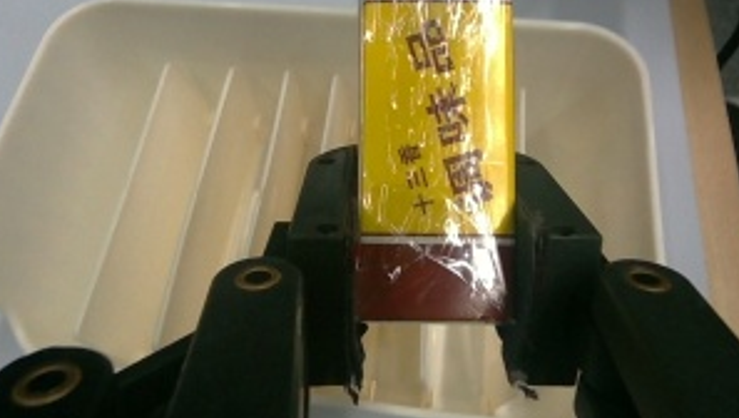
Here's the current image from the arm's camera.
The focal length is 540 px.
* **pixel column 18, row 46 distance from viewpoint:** 13in
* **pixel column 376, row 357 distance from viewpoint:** 10in
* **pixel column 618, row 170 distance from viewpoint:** 8in
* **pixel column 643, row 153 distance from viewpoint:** 7in
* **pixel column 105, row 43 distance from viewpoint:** 9in
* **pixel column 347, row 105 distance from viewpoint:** 10in
